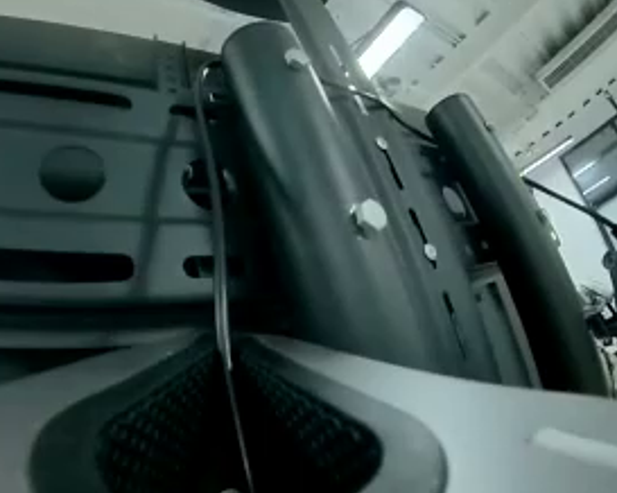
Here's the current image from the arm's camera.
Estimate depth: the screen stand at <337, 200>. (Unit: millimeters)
134 millimeters

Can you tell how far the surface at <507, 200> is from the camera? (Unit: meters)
0.270 meters

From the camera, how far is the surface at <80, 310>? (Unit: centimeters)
11.0 centimeters

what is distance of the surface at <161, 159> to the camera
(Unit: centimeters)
14.8 centimeters

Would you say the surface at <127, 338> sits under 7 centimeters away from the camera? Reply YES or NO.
NO

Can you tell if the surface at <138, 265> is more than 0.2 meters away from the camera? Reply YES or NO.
NO

